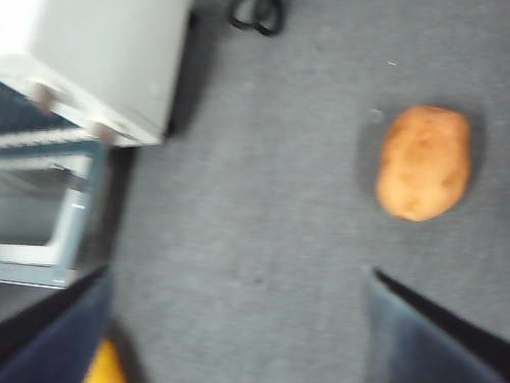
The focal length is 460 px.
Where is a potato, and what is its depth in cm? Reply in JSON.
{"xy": [425, 162], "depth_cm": 33.3}
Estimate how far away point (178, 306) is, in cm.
44.8
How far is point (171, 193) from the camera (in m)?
0.495
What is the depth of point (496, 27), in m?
0.395
